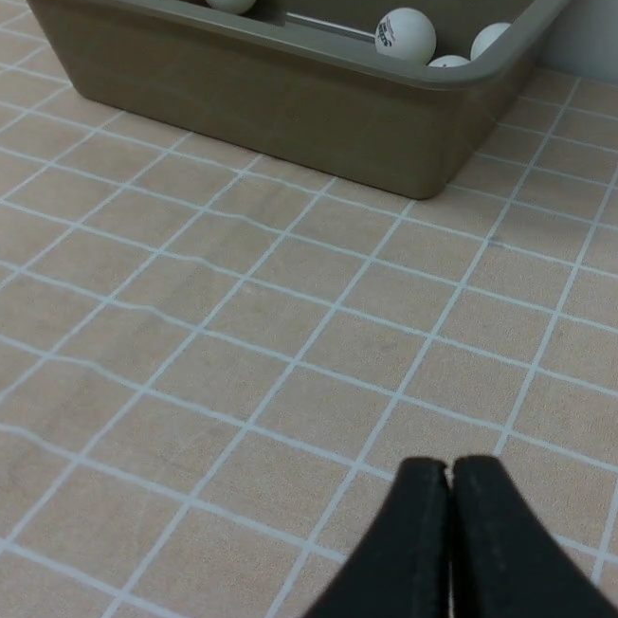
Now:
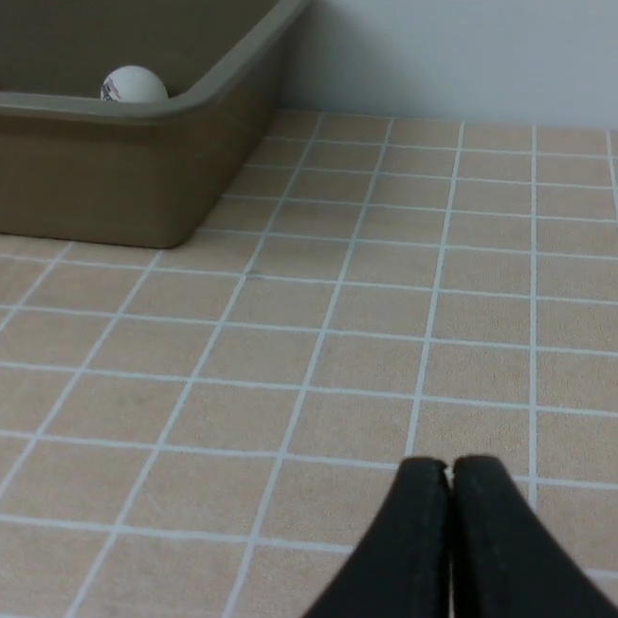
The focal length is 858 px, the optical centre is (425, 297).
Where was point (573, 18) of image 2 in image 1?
out of view
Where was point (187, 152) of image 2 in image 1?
[461, 116]
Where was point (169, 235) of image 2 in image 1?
[424, 189]
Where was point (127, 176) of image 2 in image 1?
[402, 130]
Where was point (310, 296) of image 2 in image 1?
[548, 274]
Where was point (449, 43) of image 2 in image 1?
out of view
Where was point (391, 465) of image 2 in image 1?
[610, 466]
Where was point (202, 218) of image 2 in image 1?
[455, 175]
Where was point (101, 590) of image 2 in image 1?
[340, 520]
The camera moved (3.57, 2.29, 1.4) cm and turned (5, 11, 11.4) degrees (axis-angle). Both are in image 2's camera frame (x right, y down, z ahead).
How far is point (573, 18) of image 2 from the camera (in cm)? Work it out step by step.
In image 1: out of view, so can't triangulate
Depth by eye ≈ 54.0 cm
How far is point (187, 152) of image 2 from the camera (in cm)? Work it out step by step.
In image 1: (461, 116)
Lens distortion: small
Corrected for the turn = (461, 116) rotated by (-5, -11, -11.4) degrees = (268, 204)
Parallax in x = 268 - 187 = 81 px
Pixels from centre = 268 - 425 = -157 px
Depth = (focal length × move right - pixels from centre × move ahead) / parallax = (858 × 3.57 - (-157) × 1.4) / 81 = (3063.06 - (-219.8)) / 81 = 3282.86 / 81 = 40.5 cm
